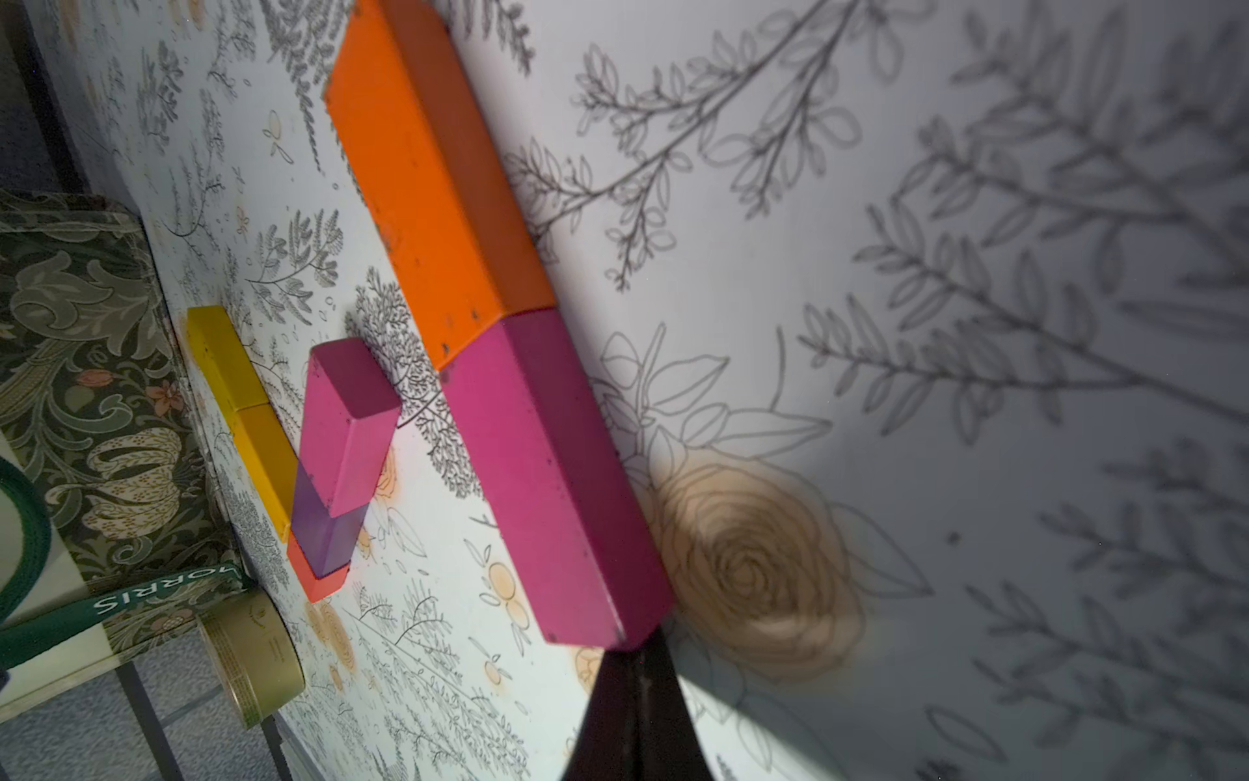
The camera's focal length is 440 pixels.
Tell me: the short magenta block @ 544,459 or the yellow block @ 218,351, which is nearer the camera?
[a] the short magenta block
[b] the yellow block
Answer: [a]
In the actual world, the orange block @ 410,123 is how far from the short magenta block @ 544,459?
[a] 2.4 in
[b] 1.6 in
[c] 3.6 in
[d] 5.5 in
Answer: [a]
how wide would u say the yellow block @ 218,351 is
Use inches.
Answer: 1.0 in
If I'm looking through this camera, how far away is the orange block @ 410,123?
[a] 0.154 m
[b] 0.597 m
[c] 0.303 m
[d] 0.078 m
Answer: [d]
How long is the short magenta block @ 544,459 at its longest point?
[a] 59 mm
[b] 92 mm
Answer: [a]
